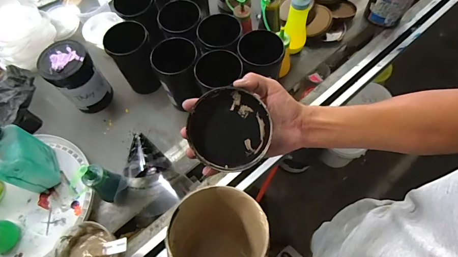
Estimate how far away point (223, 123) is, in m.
0.385
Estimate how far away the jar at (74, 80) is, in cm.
71.9
